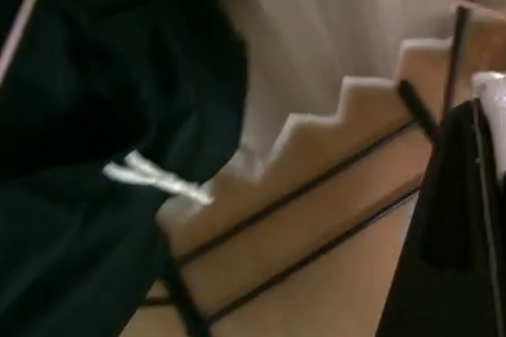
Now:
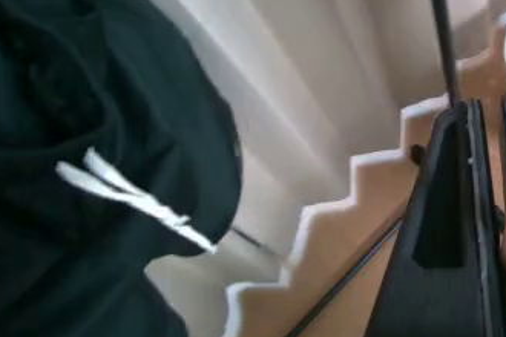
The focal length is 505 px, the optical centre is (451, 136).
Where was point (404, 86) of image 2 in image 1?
[412, 25]
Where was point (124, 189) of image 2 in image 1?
[151, 174]
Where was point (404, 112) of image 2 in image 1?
[403, 45]
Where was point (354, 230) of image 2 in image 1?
[335, 145]
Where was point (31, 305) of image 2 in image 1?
[68, 257]
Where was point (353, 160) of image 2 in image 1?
[346, 79]
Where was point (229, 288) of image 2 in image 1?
hidden
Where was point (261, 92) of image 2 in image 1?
[276, 27]
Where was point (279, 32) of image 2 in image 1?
out of view
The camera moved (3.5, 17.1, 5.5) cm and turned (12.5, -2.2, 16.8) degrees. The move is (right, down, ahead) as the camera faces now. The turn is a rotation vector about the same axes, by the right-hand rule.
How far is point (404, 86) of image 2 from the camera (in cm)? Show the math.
In image 1: (412, 25)
Lens distortion: small
With the camera's turn undone = (412, 25) rotated by (-12.5, 2.2, -16.8) degrees = (418, 148)
Shift in y = 148 - 86 = 62 px
Pixels from centre = 148 - 136 = 12 px
Depth = (focal length * move down - pixels from centre * move ahead) / shift = (505 * 17.1 - 12 * 5.5) / 62 = (8635.5 - 66) / 62 = 8569.5 / 62 = 138.2 cm
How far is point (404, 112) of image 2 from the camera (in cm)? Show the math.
In image 1: (403, 45)
Lens distortion: small
With the camera's turn undone = (403, 45) rotated by (-12.5, 2.2, -16.8) degrees = (415, 169)
Shift in y = 169 - 112 = 57 px
Pixels from centre = 169 - 136 = 33 px
Depth = (focal length * move down - pixels from centre * move ahead) / shift = (505 * 17.1 - 33 * 5.5) / 57 = (8635.5 - 181.5) / 57 = 8454 / 57 = 148.3 cm
